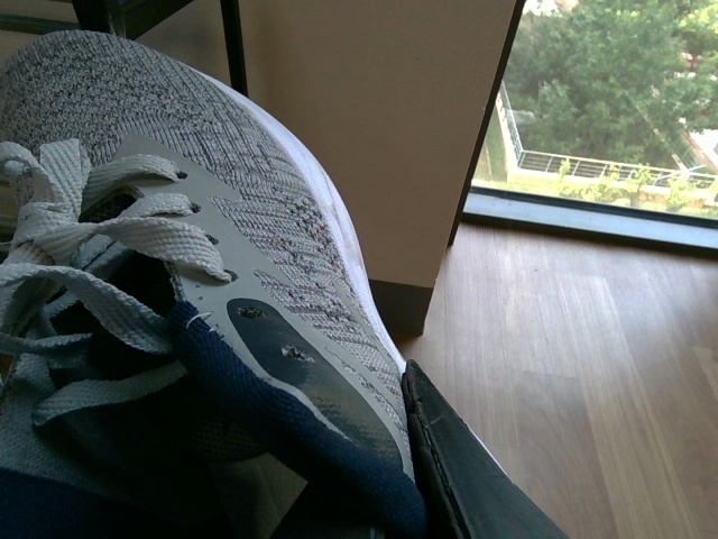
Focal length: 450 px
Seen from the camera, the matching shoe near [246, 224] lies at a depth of 98 mm.
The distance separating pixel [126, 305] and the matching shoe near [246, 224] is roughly 32 mm.
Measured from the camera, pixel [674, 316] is 878 mm away.
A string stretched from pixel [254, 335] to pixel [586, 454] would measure 762 mm.
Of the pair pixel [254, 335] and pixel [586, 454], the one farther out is pixel [586, 454].
